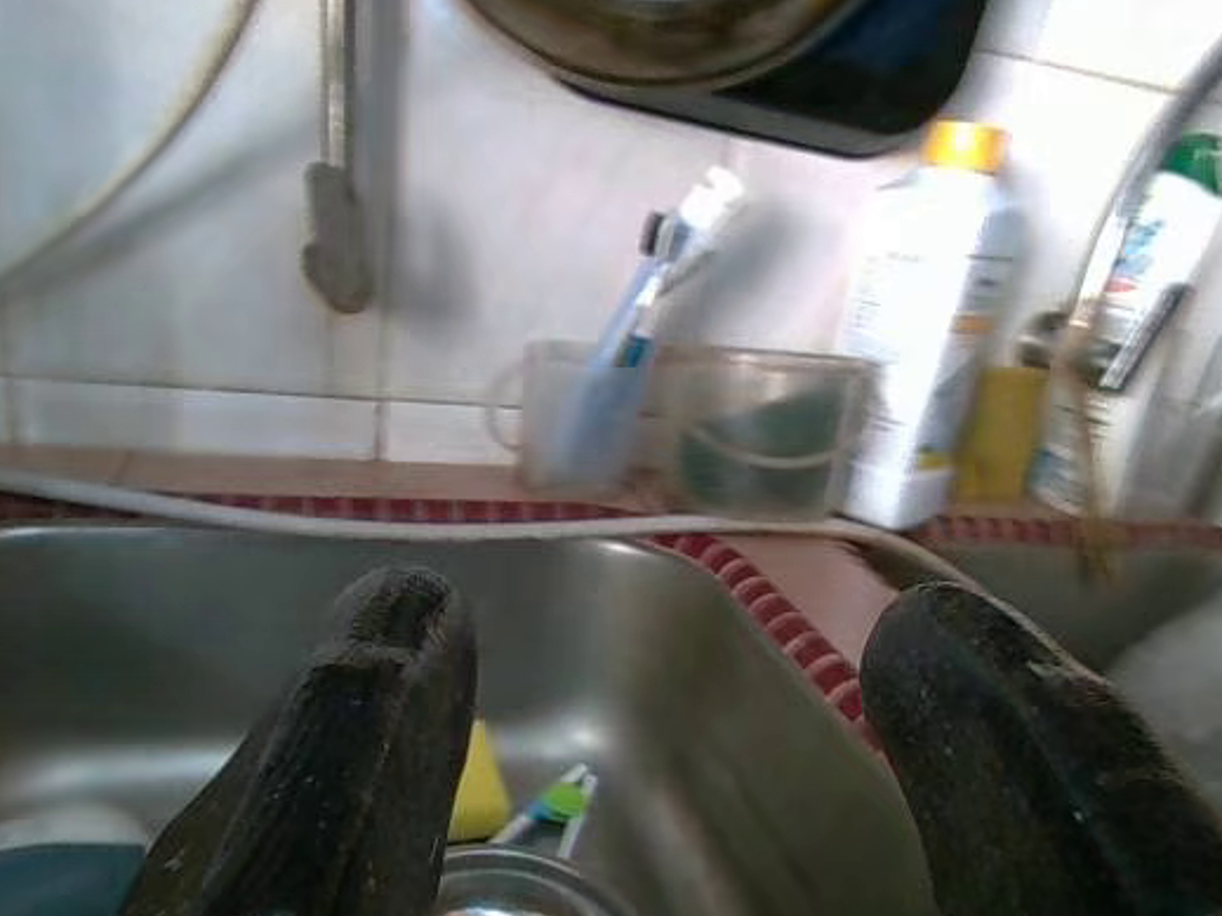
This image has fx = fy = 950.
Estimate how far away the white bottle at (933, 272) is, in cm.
52.3
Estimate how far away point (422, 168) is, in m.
0.510
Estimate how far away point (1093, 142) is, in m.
0.619
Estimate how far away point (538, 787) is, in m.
0.534
